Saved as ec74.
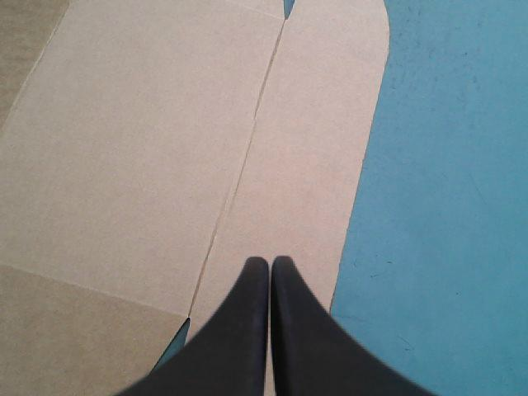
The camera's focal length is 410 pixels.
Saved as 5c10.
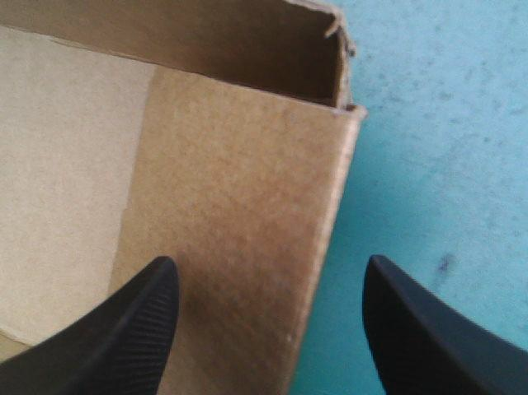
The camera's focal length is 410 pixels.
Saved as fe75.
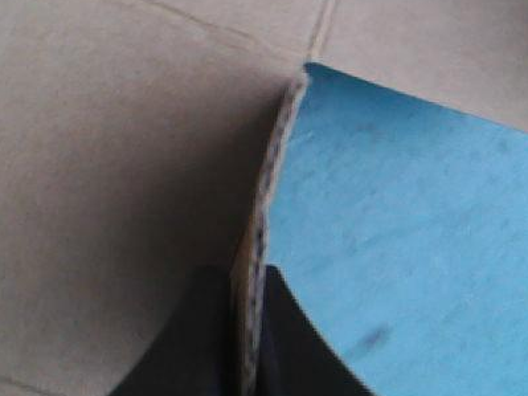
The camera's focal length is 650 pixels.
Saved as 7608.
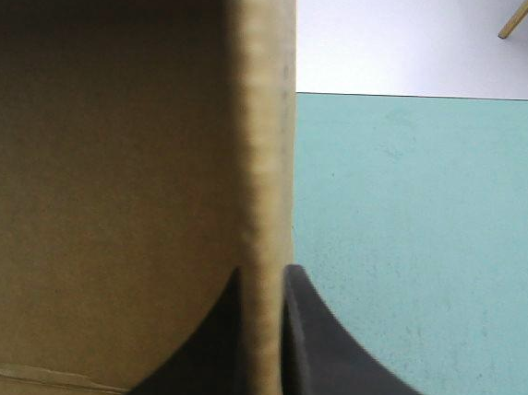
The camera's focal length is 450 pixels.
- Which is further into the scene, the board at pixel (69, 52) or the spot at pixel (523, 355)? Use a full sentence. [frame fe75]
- Out of the board at pixel (69, 52) and the spot at pixel (523, 355), the one further from the camera is the spot at pixel (523, 355).
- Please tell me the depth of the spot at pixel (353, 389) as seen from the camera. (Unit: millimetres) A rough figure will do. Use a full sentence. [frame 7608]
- The camera sees the spot at pixel (353, 389) at a depth of 68 millimeters.
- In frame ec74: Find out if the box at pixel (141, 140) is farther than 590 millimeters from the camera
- nope
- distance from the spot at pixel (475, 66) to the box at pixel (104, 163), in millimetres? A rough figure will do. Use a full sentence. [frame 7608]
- The Euclidean distance from the spot at pixel (475, 66) to the box at pixel (104, 163) measures 698 millimeters.
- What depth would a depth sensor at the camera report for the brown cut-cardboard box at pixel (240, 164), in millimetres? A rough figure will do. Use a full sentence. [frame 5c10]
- Judging by eye, the brown cut-cardboard box at pixel (240, 164) is 111 millimeters from the camera.
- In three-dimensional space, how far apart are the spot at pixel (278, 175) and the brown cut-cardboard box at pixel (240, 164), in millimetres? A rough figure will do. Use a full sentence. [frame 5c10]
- The straight-line distance between the spot at pixel (278, 175) and the brown cut-cardboard box at pixel (240, 164) is 17 millimeters.
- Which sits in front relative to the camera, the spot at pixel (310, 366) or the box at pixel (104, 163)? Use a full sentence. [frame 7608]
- Weighing the spot at pixel (310, 366) against the box at pixel (104, 163) for camera distance, the nearer is the spot at pixel (310, 366).
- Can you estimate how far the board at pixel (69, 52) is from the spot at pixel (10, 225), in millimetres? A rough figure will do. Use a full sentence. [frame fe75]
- The 3D distance between the spot at pixel (10, 225) and the board at pixel (69, 52) comes to 56 millimeters.
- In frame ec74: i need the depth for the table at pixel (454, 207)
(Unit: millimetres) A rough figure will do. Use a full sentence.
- The distance from the camera to the table at pixel (454, 207) comes out to 347 millimeters.
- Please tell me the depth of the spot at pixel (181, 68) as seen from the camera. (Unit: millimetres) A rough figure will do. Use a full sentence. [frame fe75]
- The depth of the spot at pixel (181, 68) is 207 millimeters.
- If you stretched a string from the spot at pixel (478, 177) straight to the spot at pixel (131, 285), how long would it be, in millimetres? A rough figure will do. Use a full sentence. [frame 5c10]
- A straight line from the spot at pixel (478, 177) to the spot at pixel (131, 285) would be 153 millimeters long.
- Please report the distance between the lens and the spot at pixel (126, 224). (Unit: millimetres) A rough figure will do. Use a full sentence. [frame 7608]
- Judging by eye, the spot at pixel (126, 224) is 189 millimeters from the camera.
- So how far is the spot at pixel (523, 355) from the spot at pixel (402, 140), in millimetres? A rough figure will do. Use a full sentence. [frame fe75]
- The straight-line distance between the spot at pixel (523, 355) and the spot at pixel (402, 140) is 94 millimeters.
